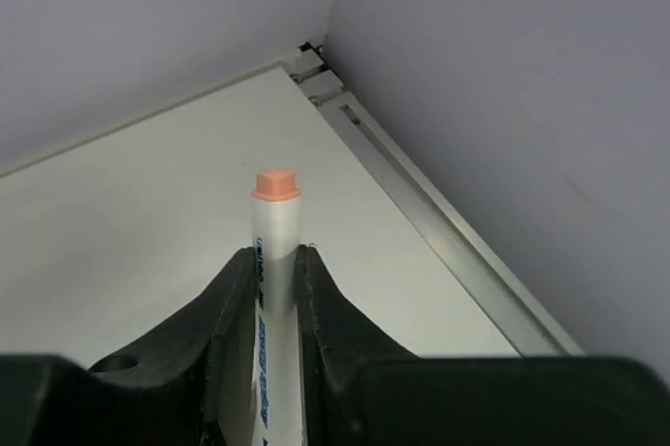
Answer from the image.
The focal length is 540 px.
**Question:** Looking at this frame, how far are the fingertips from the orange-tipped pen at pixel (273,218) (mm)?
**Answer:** 18 mm

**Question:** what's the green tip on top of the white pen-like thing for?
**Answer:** the tip is peachy orange, not green

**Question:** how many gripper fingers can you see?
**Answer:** two

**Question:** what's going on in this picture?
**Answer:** a black gripper is holding a white pen-like object with a peachy orange end upright over a pale flat surface with greyish walls around it.

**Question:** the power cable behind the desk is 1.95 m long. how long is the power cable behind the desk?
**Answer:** 1.95 m

